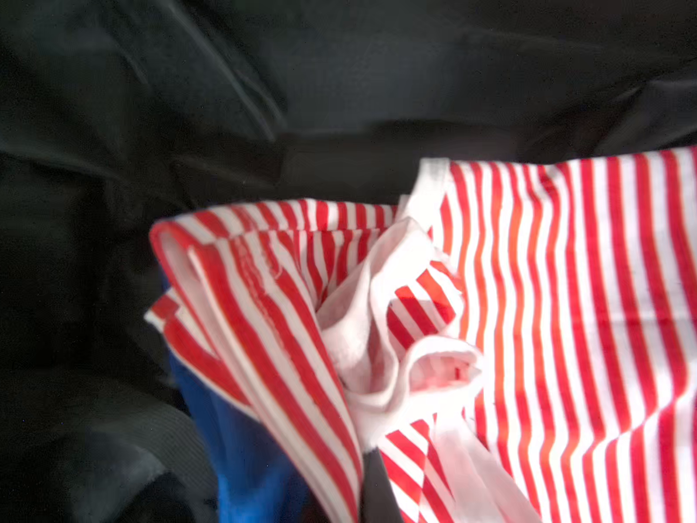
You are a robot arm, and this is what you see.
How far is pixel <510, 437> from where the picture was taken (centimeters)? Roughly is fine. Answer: Close to 13 centimeters.
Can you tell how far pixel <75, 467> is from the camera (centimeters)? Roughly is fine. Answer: Roughly 9 centimeters.
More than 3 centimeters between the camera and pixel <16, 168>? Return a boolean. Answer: true
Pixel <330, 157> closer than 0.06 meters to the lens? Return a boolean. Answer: false
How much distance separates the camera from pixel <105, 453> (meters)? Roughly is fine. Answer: It's about 0.10 meters away.
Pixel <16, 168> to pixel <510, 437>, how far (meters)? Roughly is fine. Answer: About 0.19 meters.
